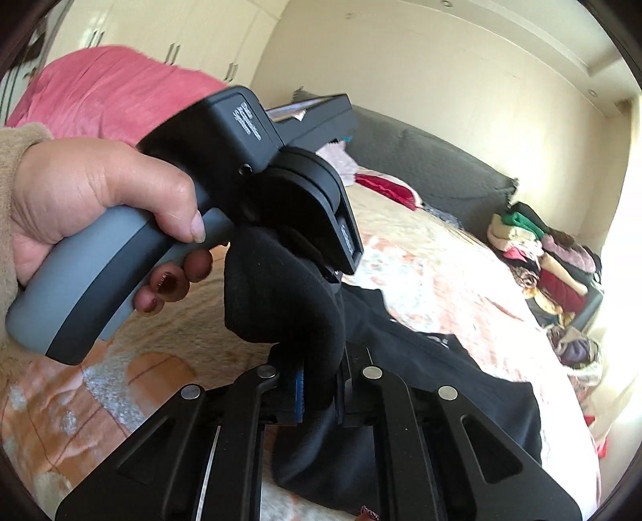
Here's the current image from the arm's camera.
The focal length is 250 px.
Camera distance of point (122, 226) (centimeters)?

Roughly 6.7 cm

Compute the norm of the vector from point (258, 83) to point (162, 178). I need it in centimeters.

Roughly 301.3 cm

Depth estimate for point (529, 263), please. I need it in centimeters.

Roughly 114.9 cm

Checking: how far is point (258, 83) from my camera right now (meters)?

Roughly 2.209 m

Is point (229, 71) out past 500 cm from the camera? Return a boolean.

False

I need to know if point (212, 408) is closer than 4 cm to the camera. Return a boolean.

False

